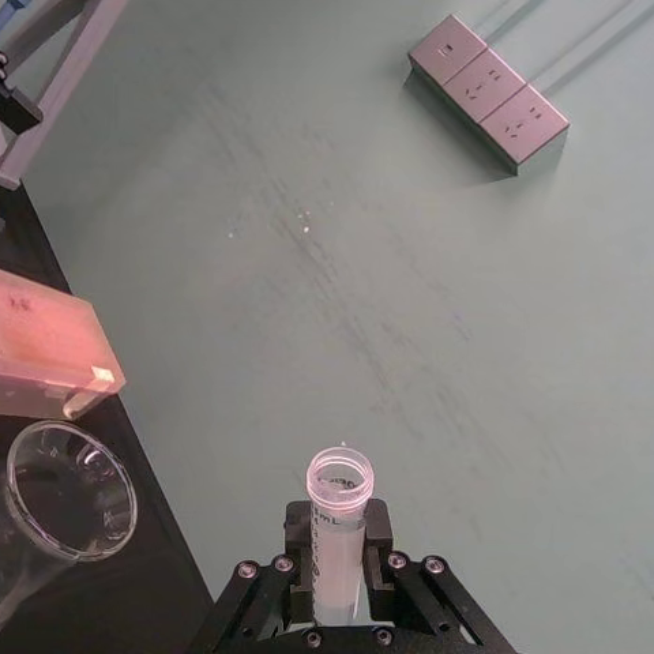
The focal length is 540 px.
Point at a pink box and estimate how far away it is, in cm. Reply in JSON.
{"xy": [10, 346], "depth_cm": 32.2}
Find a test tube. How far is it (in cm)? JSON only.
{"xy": [341, 476], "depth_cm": 14.7}
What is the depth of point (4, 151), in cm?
52.6
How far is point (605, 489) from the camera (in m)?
0.64
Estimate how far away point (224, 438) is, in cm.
83.4
